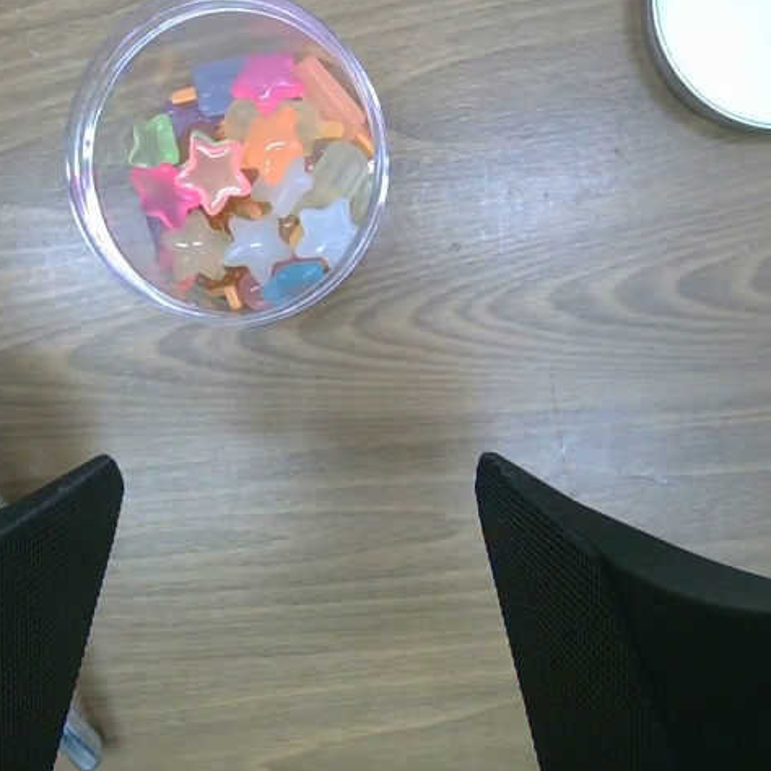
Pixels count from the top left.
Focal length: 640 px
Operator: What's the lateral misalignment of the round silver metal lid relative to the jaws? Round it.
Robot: right 6 inches
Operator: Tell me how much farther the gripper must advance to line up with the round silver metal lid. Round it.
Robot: 5 inches
